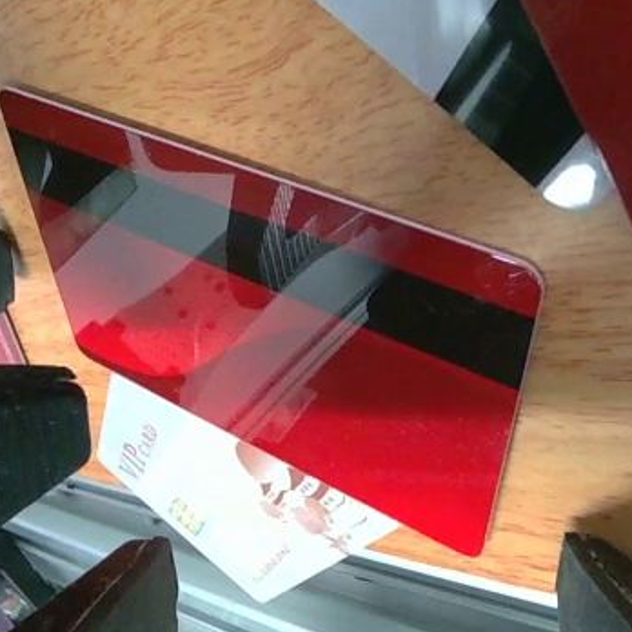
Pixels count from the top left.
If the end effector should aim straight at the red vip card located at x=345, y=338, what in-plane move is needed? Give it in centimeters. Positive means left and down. (0.3, -2.9)
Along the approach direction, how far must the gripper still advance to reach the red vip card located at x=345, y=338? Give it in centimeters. 1.4
